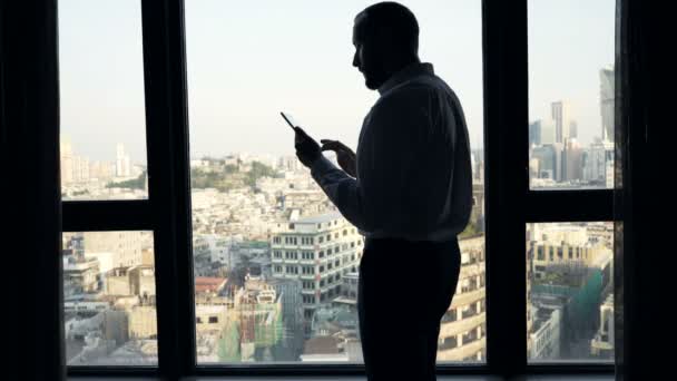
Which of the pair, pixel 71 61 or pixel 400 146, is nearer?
pixel 400 146

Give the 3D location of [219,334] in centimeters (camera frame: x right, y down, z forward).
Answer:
(-47, 58, 264)

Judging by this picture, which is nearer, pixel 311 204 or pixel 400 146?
pixel 400 146

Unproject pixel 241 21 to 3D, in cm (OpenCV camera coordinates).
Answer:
(-38, -65, 256)

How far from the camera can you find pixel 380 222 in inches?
54.7

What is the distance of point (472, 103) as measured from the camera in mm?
2533

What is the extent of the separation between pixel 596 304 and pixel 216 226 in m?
1.50

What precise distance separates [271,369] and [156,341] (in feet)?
1.53

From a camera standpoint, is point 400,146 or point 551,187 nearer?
point 400,146

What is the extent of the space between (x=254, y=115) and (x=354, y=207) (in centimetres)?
127

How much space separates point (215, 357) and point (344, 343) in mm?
525

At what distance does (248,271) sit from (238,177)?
370 mm

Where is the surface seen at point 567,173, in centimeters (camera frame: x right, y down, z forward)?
(87, -7, 252)

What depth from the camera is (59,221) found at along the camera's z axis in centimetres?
220

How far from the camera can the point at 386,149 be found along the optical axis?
135cm

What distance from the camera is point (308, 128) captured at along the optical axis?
2562 mm

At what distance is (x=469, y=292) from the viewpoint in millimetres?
2557

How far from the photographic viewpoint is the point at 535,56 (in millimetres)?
2512

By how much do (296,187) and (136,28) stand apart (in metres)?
0.88

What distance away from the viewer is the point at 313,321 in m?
2.58

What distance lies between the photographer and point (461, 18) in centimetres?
251
